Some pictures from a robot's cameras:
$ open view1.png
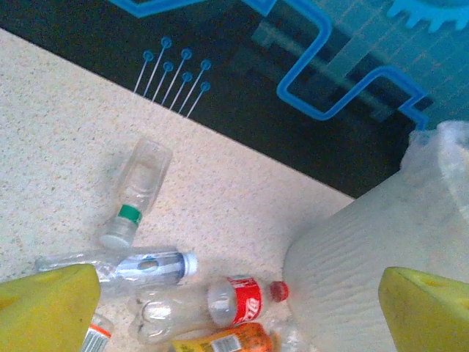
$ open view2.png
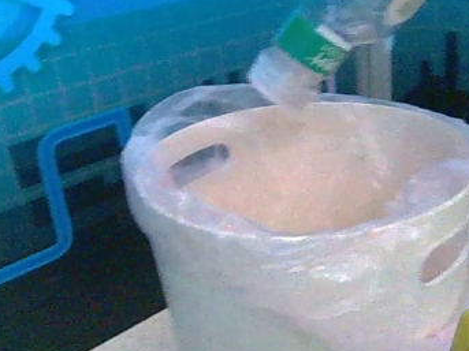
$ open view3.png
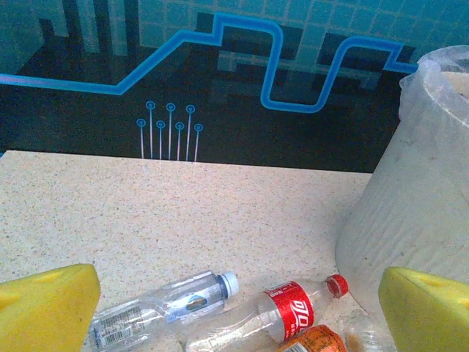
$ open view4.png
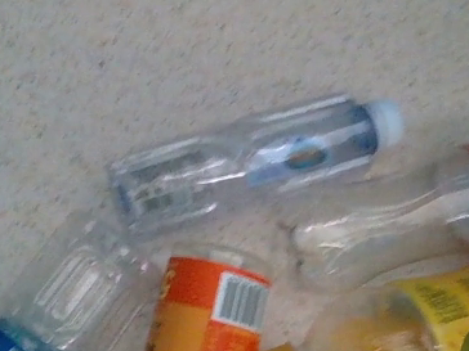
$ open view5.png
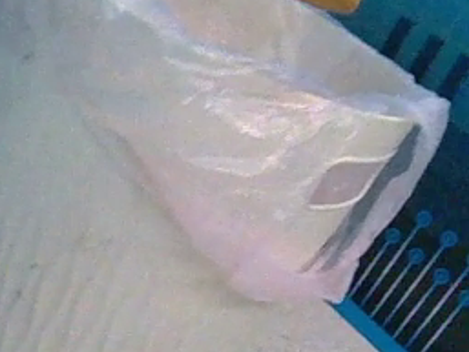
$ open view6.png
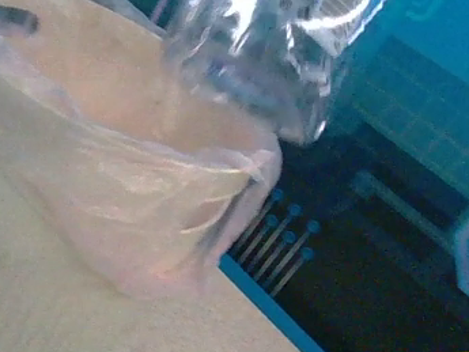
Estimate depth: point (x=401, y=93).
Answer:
0.724 m or so.
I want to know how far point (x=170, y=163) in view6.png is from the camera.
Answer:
0.292 m from the camera.
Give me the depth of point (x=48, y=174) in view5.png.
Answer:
0.343 m from the camera.
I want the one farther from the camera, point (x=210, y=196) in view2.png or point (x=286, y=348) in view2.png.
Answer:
Point (x=210, y=196) in view2.png lies farther out.
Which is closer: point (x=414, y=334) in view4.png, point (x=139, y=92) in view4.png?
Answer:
Point (x=414, y=334) in view4.png is closer to the camera.
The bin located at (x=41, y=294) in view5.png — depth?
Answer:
0.367 m or so.
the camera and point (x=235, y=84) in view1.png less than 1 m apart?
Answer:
Yes.
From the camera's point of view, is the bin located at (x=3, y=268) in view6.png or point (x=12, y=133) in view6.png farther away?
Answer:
It would be the bin located at (x=3, y=268) in view6.png.
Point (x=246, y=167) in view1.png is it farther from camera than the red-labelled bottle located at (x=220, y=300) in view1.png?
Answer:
Yes.
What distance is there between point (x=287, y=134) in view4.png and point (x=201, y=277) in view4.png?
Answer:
The distance is about 0.100 m.
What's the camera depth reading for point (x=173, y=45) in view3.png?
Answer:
Approximately 0.465 m.
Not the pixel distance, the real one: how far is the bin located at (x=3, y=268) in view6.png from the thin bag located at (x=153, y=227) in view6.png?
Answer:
~0.100 m
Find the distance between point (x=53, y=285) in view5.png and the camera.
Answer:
0.362 m, roughly.
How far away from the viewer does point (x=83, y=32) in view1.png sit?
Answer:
0.464 m, roughly.
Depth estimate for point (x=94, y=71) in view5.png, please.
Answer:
About 0.308 m.
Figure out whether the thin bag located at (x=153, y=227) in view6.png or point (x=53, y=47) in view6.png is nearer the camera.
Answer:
It's the thin bag located at (x=153, y=227) in view6.png.
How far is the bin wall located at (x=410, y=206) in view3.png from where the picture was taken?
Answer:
About 0.325 m from the camera.
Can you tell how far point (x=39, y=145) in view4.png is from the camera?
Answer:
That's 0.335 m.
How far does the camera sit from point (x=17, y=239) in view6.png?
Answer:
I'd say 0.302 m.
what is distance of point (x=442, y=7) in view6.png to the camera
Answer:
0.693 m.
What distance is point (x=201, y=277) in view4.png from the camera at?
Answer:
Close to 0.251 m.
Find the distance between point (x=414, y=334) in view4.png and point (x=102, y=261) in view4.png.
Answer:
0.156 m or so.
